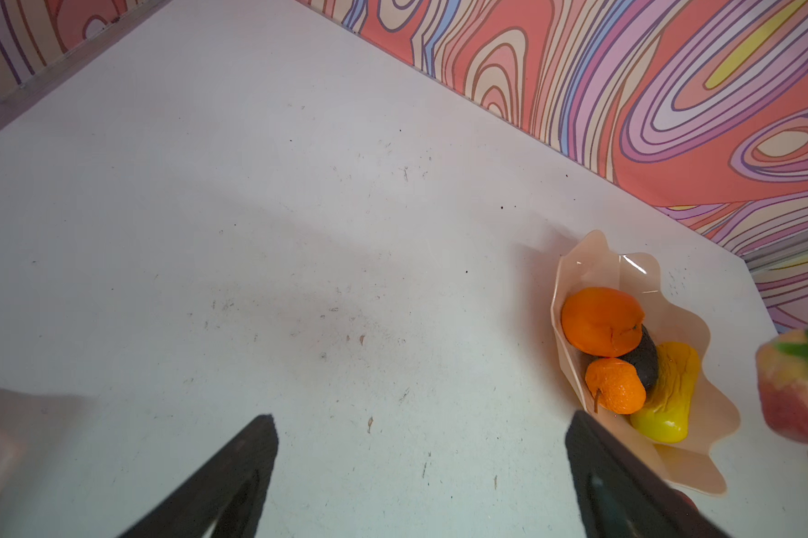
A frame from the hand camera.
Q: distance left right from fingers to the fruit bowl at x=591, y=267?
A: 22.5cm to the right
Q: Teleop check — nudging the hand 60cm forward, would it still be short of the fruit bowl? (Y/N)
A: N
